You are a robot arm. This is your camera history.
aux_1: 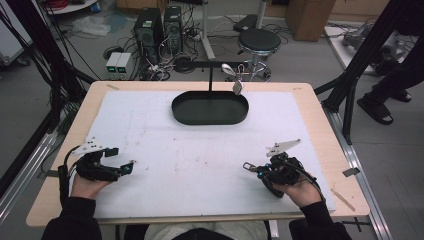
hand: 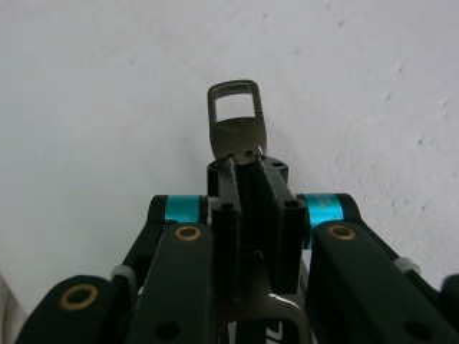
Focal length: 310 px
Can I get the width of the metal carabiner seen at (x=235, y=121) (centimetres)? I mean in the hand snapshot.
2.1 cm

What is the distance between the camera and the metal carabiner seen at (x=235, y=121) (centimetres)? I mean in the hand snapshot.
12.4 cm

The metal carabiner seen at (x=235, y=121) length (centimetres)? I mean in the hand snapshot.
3.4 cm

